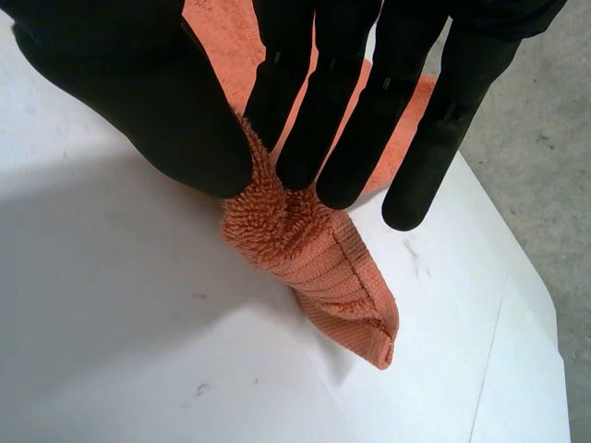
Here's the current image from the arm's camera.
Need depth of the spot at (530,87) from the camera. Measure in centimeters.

53.2 centimeters

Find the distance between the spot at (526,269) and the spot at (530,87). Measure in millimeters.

272 millimeters

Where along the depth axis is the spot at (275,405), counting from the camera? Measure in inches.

5.8 inches

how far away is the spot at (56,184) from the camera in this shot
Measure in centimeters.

12.8 centimeters

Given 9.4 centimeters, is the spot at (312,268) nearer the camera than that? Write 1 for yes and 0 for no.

0

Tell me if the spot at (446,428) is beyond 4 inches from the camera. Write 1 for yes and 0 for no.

1

